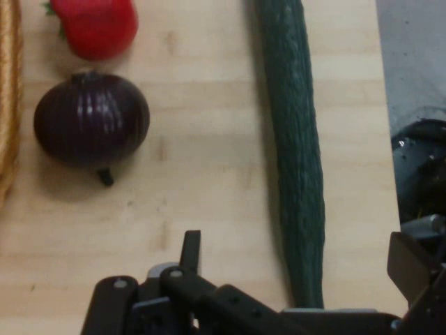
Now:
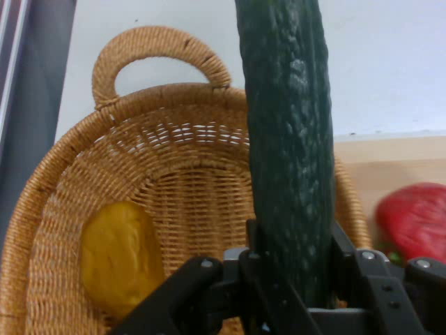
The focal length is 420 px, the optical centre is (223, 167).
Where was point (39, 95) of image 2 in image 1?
out of view
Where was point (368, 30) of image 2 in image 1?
out of view
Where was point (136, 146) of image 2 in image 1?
out of view
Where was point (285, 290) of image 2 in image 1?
on the gripper
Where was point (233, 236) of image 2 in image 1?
out of view
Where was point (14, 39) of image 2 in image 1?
out of view
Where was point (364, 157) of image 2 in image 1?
out of view
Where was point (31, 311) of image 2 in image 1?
out of view
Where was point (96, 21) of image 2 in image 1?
out of view
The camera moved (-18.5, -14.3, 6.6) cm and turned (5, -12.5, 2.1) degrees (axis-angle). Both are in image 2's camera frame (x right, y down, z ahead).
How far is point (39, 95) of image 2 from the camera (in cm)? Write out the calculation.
Match in image 1: out of view, so can't triangulate
Depth by eye ≈ 45.4 cm
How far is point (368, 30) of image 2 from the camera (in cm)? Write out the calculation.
Match in image 1: out of view, so can't triangulate
Depth by eye ≈ 39.7 cm
